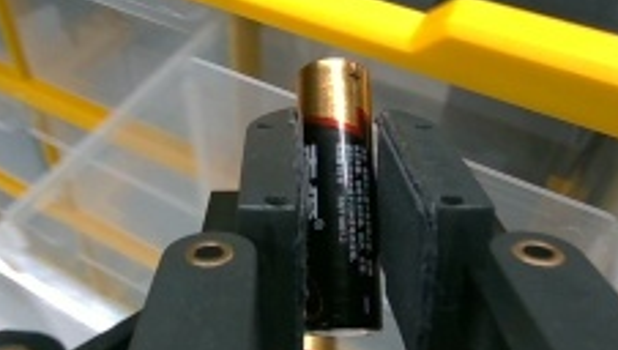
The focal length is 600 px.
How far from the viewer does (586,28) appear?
0.143 metres

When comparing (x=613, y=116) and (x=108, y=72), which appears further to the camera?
(x=108, y=72)

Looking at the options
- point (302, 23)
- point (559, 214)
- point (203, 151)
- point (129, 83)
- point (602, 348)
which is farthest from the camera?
point (129, 83)

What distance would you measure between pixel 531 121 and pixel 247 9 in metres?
0.086

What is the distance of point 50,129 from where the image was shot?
0.931 ft

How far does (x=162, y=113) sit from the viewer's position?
0.161 metres

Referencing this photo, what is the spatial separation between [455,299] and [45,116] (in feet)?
0.827

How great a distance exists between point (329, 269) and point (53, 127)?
231 mm

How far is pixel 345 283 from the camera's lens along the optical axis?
0.092m

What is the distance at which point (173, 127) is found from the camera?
16.9 cm

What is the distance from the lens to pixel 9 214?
125mm

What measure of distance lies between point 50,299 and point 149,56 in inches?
5.32

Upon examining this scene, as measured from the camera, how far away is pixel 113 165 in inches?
5.91

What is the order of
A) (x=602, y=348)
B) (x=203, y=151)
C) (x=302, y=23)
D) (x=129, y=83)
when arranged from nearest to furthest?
(x=602, y=348) → (x=302, y=23) → (x=203, y=151) → (x=129, y=83)

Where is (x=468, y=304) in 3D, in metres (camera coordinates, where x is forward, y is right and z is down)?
(0.079, 0.021, 0.017)

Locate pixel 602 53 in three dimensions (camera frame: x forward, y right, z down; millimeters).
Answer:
(136, 67, -28)

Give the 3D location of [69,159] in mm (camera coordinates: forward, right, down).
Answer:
(134, -55, -4)

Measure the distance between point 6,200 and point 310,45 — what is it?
0.275 m

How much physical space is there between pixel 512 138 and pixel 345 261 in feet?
0.317

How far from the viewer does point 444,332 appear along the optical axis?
81 mm

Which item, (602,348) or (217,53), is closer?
(602,348)

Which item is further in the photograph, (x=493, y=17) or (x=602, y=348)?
(x=493, y=17)

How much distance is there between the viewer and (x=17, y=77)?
27.1 centimetres
